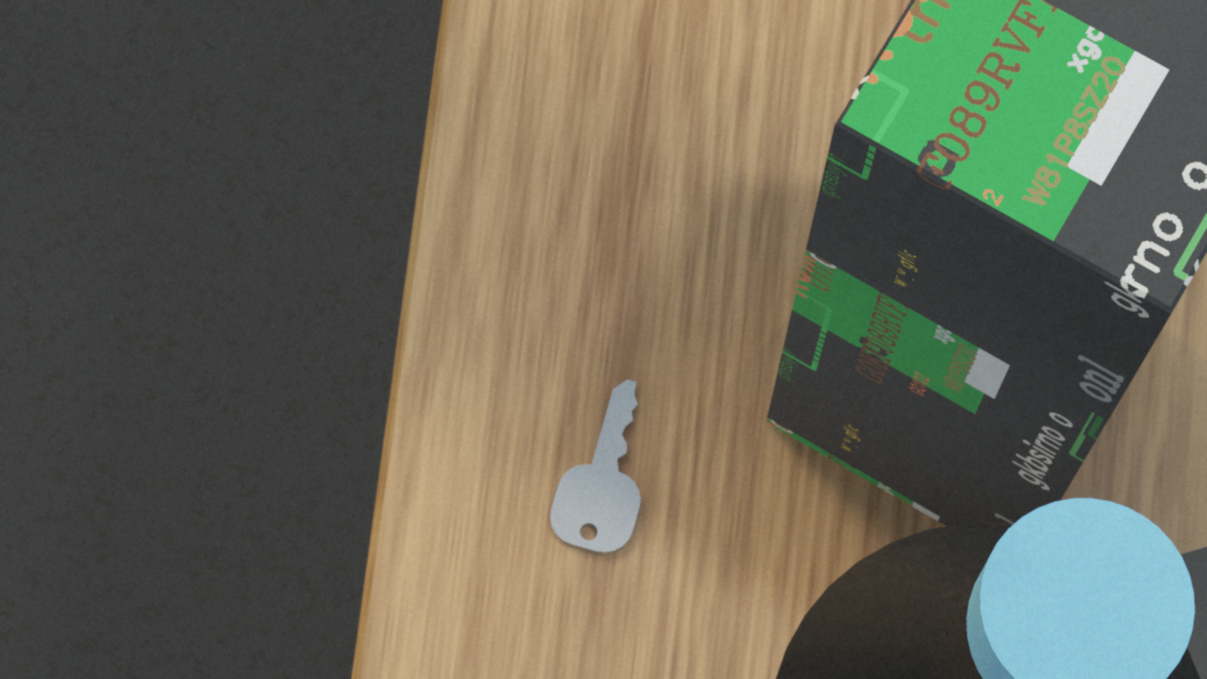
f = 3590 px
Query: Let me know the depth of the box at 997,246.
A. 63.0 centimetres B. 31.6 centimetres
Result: A.
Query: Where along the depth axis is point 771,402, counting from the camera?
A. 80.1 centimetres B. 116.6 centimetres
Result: A.
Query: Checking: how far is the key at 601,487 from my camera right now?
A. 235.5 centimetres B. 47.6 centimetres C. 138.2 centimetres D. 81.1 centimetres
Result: D.
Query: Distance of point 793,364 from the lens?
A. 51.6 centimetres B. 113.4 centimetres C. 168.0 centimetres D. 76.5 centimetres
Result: D.
